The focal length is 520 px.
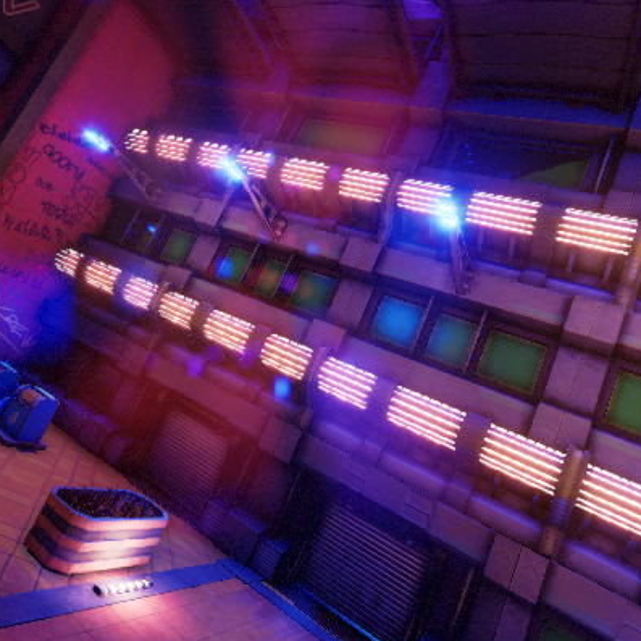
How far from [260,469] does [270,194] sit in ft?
24.5

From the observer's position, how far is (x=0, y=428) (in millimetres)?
11575

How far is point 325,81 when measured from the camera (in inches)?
583

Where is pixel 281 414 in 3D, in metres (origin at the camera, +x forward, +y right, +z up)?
(12.57, -0.98, -2.14)

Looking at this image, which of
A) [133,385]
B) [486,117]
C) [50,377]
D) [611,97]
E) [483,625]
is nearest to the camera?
[483,625]

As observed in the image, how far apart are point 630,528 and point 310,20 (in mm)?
12962

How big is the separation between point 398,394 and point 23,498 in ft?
23.7

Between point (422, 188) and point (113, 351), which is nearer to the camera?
point (422, 188)

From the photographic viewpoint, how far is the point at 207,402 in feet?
42.7

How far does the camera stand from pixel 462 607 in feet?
34.3

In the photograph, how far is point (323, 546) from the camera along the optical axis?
11.7 m

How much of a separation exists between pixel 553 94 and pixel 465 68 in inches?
83.4

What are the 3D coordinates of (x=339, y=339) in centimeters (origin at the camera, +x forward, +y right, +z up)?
(1215, 39, -37)

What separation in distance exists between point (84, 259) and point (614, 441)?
46.3ft

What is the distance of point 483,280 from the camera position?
37.9 ft

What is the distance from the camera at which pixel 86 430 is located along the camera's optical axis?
13901 millimetres

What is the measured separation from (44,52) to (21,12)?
4.65ft

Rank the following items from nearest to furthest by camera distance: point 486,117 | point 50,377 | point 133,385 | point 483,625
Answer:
point 483,625
point 486,117
point 133,385
point 50,377

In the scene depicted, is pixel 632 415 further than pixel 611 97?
No

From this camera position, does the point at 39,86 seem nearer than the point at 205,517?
No

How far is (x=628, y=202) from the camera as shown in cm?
1086

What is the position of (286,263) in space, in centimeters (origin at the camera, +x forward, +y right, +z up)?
(1428, -99, 164)

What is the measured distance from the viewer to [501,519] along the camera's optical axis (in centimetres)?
1047
